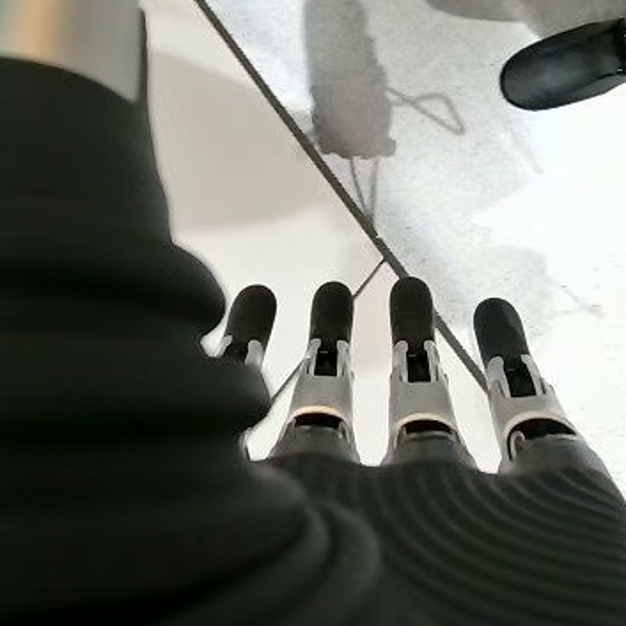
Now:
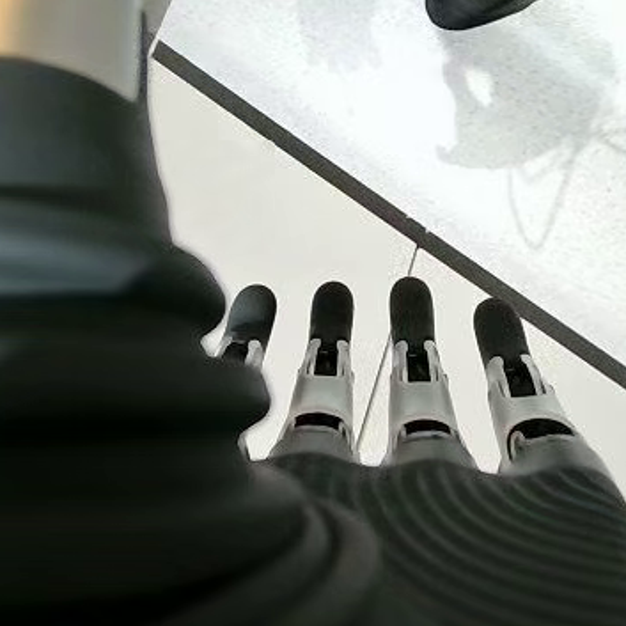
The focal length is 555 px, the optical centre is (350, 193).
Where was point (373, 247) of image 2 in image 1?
[338, 236]
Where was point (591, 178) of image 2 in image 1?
[582, 249]
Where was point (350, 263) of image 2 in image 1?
[310, 237]
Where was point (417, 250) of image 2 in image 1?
[382, 262]
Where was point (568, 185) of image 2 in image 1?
[556, 250]
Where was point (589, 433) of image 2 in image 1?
hidden
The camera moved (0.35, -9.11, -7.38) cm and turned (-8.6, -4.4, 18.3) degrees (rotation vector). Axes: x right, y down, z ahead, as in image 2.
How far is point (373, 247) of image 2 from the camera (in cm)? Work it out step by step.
In image 1: (338, 236)
Lens distortion: small
With the camera's turn undone = (338, 236) rotated by (8.6, 4.4, -18.3) degrees = (381, 149)
Shift in y = 149 - 247 = -98 px
Pixels from centre = 149 - 193 = -44 px
Depth = (focal length · move down - pixels from centre · move ahead) / shift = (555 · (-9.11) - (-44) · (-7.38)) / (-98) = (-5056.05 - 324.72) / (-98) = -5380.77 / (-98) = 54.9 cm
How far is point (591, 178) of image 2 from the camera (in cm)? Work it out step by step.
In image 1: (582, 249)
Lens distortion: small
With the camera's turn undone = (582, 249) rotated by (8.6, 4.4, -18.3) degrees = (628, 81)
Shift in y = 81 - 178 = -97 px
Pixels from centre = 81 - 193 = -112 px
Depth = (focal length · move down - pixels from centre · move ahead) / shift = (555 · (-9.11) - (-112) · (-7.38)) / (-97) = (-5056.05 - 826.56) / (-97) = -5882.61 / (-97) = 60.6 cm
